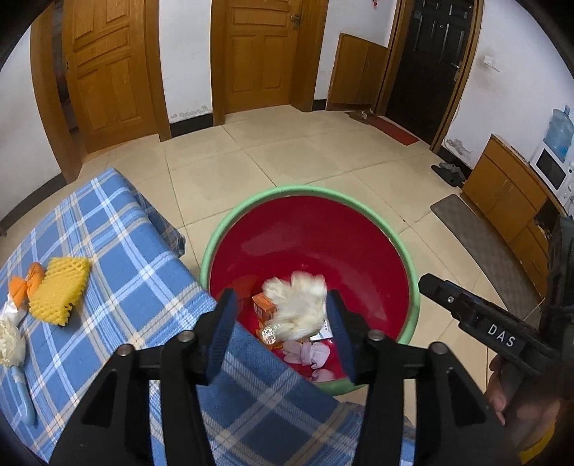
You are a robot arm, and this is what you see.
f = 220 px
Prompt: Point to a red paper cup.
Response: I'd need a view that shows the red paper cup, and this one doesn't.

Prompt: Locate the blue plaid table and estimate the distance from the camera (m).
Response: <107, 258>, 0.177 m

